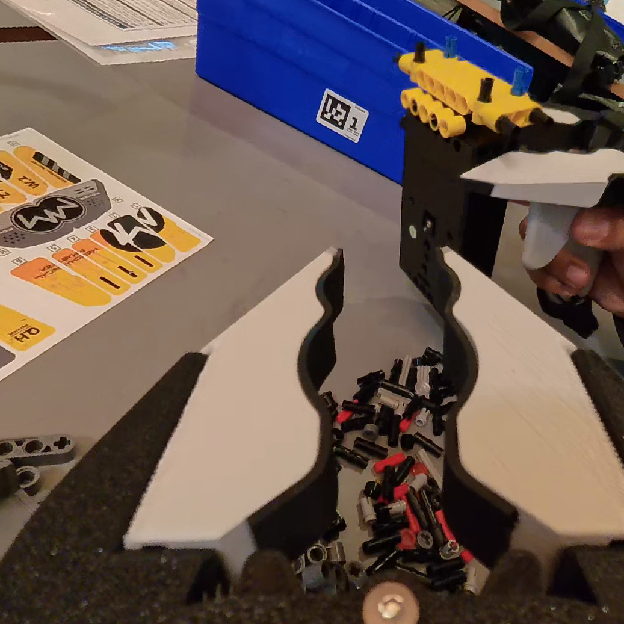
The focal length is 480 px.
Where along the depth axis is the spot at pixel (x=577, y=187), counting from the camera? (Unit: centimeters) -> 18.6 cm.
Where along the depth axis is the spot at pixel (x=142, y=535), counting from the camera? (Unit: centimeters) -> 6.9 cm.
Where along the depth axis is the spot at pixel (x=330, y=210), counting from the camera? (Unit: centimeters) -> 35.8 cm.
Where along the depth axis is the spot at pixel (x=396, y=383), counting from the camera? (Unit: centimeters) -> 25.5 cm.
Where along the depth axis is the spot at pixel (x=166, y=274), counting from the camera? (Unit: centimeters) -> 26.8 cm.
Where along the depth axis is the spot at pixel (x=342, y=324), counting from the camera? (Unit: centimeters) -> 28.0 cm.
